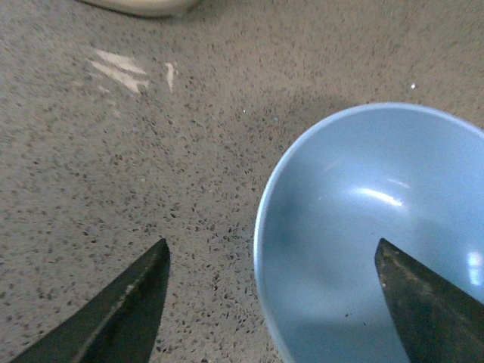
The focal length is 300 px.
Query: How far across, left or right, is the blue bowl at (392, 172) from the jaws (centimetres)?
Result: Measured sideways from the fingers, the position of the blue bowl at (392, 172) is 7.0 centimetres right.
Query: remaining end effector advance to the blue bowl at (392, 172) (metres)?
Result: In the gripper's forward direction, the gap from the tips to the blue bowl at (392, 172) measures 0.062 metres.
